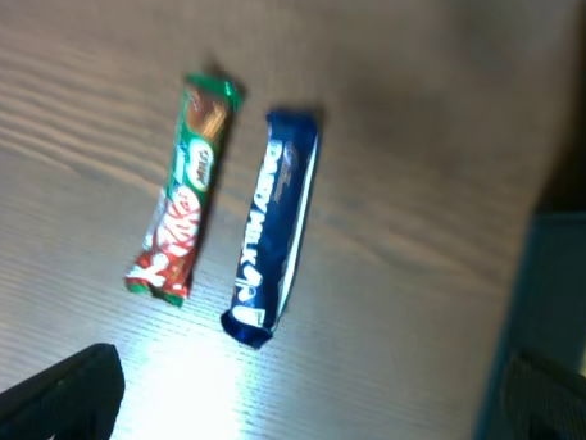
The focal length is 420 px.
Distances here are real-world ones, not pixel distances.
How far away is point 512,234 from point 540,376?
0.214 meters

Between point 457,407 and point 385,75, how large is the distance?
8.87 inches

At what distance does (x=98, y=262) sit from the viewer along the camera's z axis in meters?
0.279

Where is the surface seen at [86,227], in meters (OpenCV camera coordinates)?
(-0.136, 0.005, 0.279)

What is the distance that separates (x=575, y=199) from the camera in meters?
0.267

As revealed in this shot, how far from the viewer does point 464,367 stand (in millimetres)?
271

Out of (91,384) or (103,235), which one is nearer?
(91,384)

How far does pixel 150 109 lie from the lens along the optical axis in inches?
10.89

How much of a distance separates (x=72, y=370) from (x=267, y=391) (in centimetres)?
21.5

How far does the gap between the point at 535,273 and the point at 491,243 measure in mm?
33

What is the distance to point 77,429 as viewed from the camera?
0.083 meters

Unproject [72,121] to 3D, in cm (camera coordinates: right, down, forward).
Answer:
(-14.5, -6.5, 27.9)

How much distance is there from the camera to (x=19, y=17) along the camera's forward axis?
279 millimetres

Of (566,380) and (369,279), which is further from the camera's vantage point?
(369,279)

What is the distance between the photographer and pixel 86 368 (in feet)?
0.274

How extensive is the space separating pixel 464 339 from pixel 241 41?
0.245 m

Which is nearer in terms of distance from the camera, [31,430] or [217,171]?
[31,430]

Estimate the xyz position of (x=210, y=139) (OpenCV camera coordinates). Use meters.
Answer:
(-0.048, -0.048, 0.249)

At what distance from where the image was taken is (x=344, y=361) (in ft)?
0.898

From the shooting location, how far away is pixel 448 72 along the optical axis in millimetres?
270

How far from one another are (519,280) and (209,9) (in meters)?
0.272
